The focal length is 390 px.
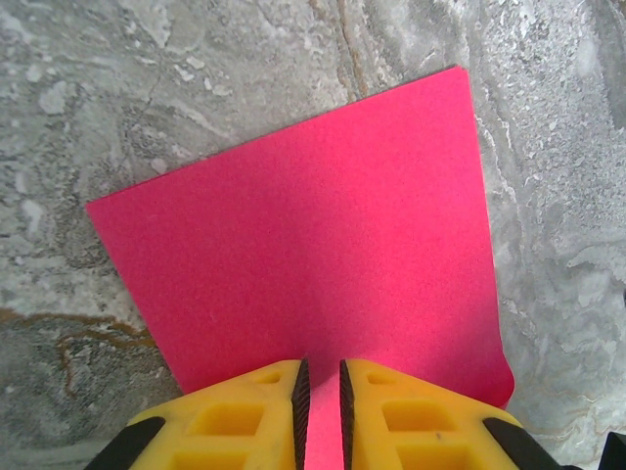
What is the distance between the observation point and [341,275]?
0.305 ft

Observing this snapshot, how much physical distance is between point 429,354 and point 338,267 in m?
0.046

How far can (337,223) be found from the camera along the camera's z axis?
9.0 centimetres

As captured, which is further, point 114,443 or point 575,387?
point 575,387

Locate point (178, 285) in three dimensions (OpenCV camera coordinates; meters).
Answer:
(-0.027, 0.010, 0.074)

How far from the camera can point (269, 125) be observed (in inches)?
3.09

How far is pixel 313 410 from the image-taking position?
9.7cm

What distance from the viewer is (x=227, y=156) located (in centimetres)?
7.4

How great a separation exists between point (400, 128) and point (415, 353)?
0.209ft

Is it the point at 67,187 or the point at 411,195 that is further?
the point at 411,195

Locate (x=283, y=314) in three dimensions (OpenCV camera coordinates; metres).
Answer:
(-0.008, 0.018, 0.087)

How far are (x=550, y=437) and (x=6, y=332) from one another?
0.654ft

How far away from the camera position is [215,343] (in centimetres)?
8.0

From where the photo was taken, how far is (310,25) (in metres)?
0.079

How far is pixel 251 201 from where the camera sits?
3.07 inches

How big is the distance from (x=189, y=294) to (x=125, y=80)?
0.131 feet

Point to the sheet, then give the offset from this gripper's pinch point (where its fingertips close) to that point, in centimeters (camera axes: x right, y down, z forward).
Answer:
[313, 225], offset (-0.2, -3.7, -0.6)

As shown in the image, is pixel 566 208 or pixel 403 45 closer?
pixel 403 45
